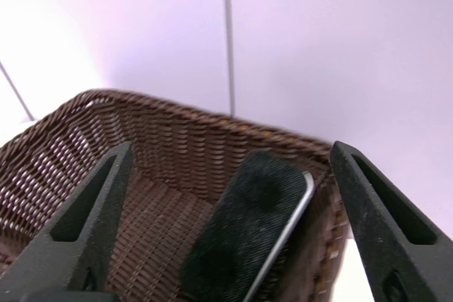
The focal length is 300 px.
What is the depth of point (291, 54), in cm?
20.6
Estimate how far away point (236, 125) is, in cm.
26.3
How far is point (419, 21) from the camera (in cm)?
15.7
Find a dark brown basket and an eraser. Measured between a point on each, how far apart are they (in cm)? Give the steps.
Dark brown basket: pixel (184, 114), depth: about 28.5 cm
Eraser: pixel (248, 235), depth: about 22.2 cm
Offset in the image plane: about 11.4 cm
Depth offset = 28.5 - 22.2 = 6.3 cm
Distance = sqrt(offset in the image plane^2 + depth offset^2) = sqrt(11.4^2 + 6.3^2) = 13.0 cm
